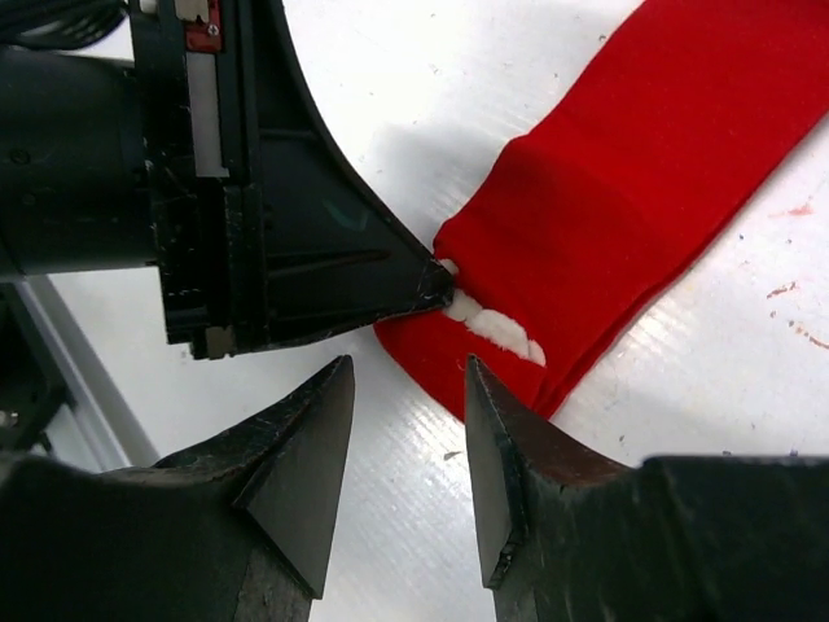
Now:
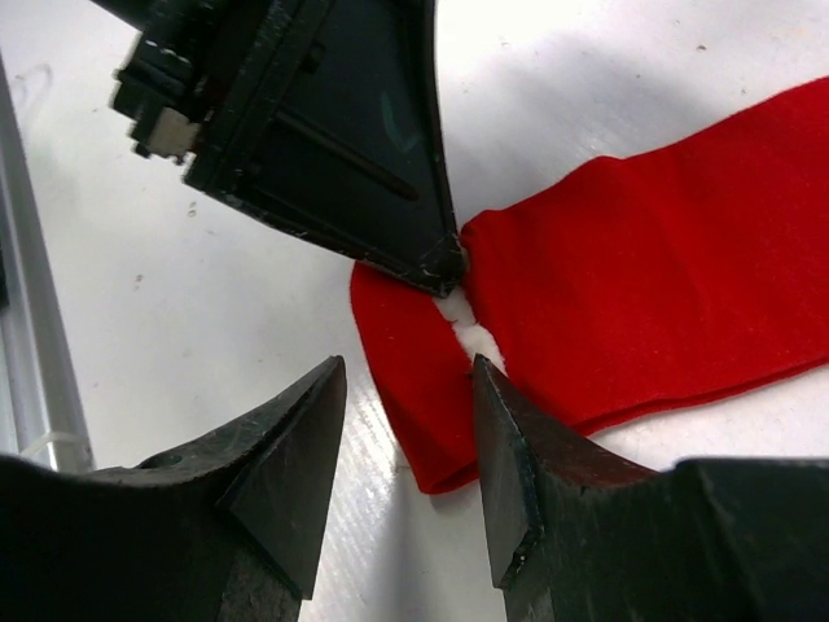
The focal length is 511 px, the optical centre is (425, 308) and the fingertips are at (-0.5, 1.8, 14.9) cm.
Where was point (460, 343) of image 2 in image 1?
[474, 332]
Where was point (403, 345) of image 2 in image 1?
[435, 360]
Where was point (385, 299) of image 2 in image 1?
[408, 333]
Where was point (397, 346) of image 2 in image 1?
[431, 363]
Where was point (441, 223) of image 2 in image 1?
[417, 258]
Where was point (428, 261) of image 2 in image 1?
[423, 289]
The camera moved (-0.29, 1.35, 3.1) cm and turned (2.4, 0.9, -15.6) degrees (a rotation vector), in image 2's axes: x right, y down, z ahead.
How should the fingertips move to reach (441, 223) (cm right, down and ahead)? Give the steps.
In image 1: (417, 258)
Lens distortion: small
With the camera's turn undone = (417, 258) rotated by (-2.4, -0.9, 15.6) degrees = (420, 278)
Parallax in y = 278 - 223 = 55 px
Pixels from centre = 278 - 308 = -30 px
Depth = (focal length * move down - pixels from centre * move ahead) / parallax = (511 * 1.35 - (-30) * 3.1) / 55 = (689.85 - (-93)) / 55 = 782.85 / 55 = 14.2 cm
Right of the camera = (x - centre x) * depth / focal length = (441 - 425) * 14.2 / 511 = 0.4 cm
Down from the camera = (y - centre y) * depth / focal length = (223 - 308) * 14.2 / 511 = -2.4 cm
Offset = (right, down, depth) - fingertips = (0.4, -2.4, 14.2) - (-0.5, 1.8, 14.9) = (0.9, -4.2, -0.7) cm
Would the fingertips close on that exact spot? no
